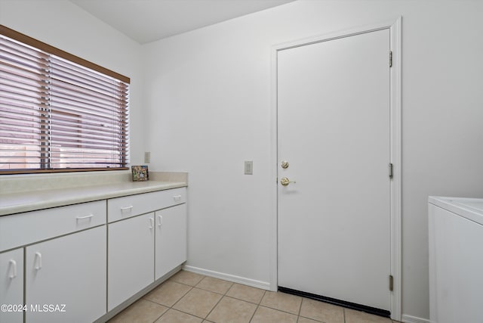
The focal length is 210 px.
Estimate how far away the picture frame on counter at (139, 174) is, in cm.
225.8
